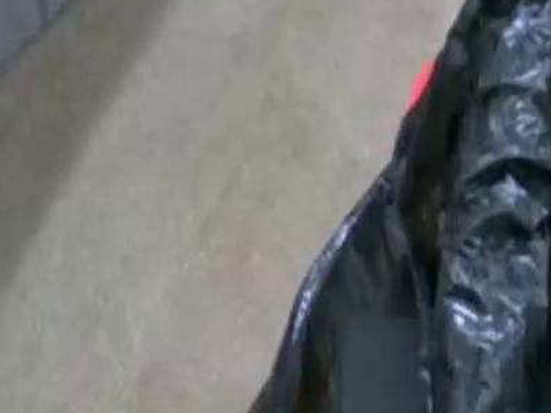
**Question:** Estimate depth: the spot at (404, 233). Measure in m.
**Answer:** Along the camera's viewing axis, the spot at (404, 233) is 0.126 m out.

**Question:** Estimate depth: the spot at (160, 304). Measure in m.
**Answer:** Along the camera's viewing axis, the spot at (160, 304) is 0.614 m out.

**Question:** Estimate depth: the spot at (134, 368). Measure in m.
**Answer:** Along the camera's viewing axis, the spot at (134, 368) is 0.581 m out.

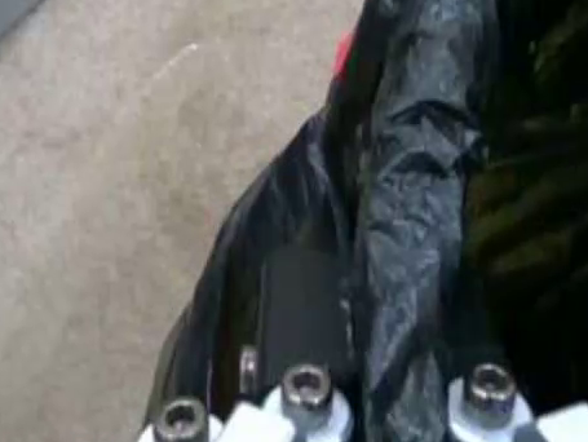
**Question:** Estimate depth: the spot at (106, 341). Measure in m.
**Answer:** Along the camera's viewing axis, the spot at (106, 341) is 0.449 m out.

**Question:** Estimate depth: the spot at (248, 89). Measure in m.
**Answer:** Along the camera's viewing axis, the spot at (248, 89) is 0.577 m out.

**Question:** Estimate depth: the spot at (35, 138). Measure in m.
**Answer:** Along the camera's viewing axis, the spot at (35, 138) is 0.516 m out.

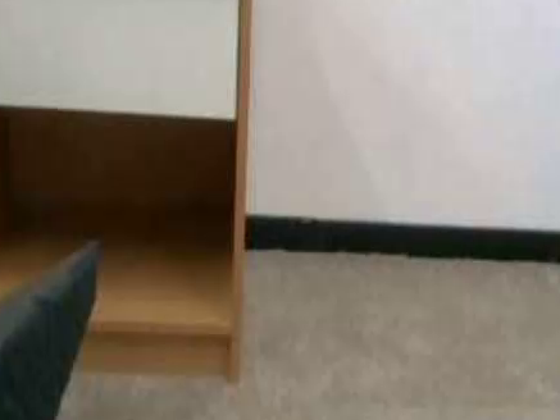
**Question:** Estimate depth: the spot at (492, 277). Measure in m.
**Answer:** Along the camera's viewing axis, the spot at (492, 277) is 1.110 m out.

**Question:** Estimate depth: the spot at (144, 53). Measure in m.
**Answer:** Along the camera's viewing axis, the spot at (144, 53) is 0.698 m out.

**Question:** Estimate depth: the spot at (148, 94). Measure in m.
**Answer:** Along the camera's viewing axis, the spot at (148, 94) is 0.711 m out.

